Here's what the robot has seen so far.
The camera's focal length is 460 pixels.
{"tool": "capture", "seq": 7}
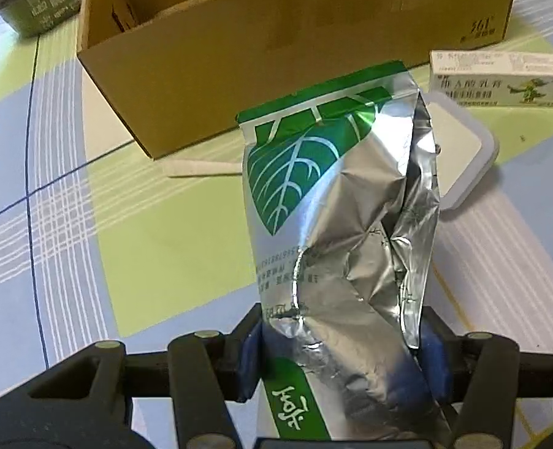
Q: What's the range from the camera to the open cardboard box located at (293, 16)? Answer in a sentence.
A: Along the camera's viewing axis, the open cardboard box located at (293, 16) is 285 mm out.
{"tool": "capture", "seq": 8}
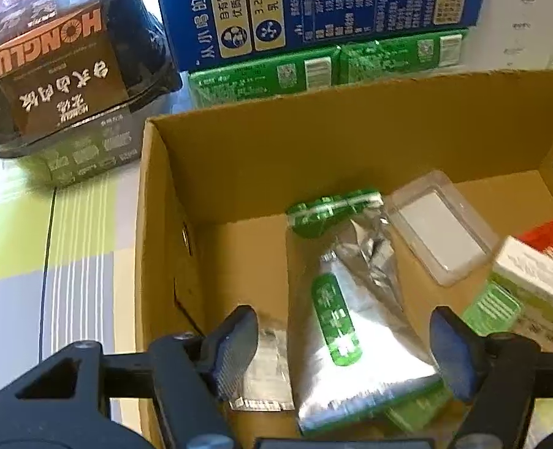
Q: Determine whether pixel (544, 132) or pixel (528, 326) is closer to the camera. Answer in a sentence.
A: Of pixel (528, 326) and pixel (544, 132), the one nearer the lens is pixel (528, 326).
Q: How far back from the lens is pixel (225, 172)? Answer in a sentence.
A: Pixel (225, 172) is at a depth of 333 mm.
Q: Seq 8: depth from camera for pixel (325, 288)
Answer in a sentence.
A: Pixel (325, 288) lies at roughly 278 mm from the camera.
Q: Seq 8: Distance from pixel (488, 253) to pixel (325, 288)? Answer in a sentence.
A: The 3D distance between pixel (325, 288) and pixel (488, 253) comes to 152 mm.
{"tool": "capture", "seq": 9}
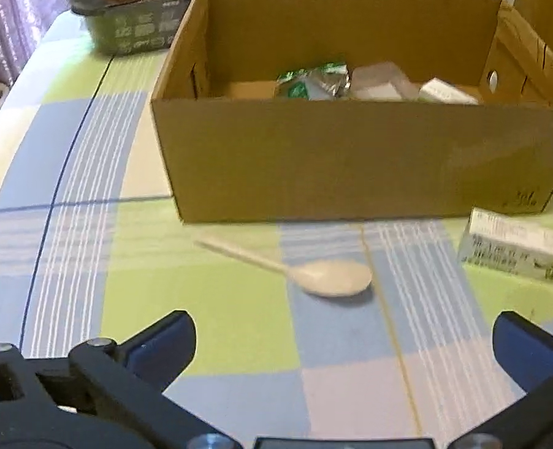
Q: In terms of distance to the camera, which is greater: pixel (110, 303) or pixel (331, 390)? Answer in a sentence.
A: From the camera's viewpoint, the farther of pixel (110, 303) and pixel (331, 390) is pixel (110, 303).
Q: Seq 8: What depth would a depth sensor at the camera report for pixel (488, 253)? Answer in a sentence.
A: Measured from the camera, pixel (488, 253) is 339 mm away.
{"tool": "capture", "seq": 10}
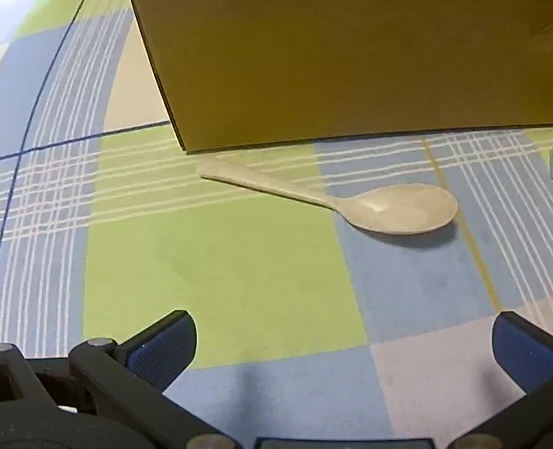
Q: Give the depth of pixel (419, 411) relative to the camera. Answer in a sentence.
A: In this image, the depth of pixel (419, 411) is roughly 190 mm.
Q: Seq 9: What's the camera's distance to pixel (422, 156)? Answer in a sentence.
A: The estimated depth of pixel (422, 156) from the camera is 325 mm.
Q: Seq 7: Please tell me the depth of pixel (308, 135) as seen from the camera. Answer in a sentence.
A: Pixel (308, 135) lies at roughly 147 mm from the camera.
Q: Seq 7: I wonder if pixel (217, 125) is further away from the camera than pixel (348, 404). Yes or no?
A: yes
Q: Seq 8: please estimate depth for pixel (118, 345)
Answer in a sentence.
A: The camera is separated from pixel (118, 345) by 340 mm.
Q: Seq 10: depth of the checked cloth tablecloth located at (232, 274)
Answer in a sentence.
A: The distance from the camera to the checked cloth tablecloth located at (232, 274) comes out to 239 mm.
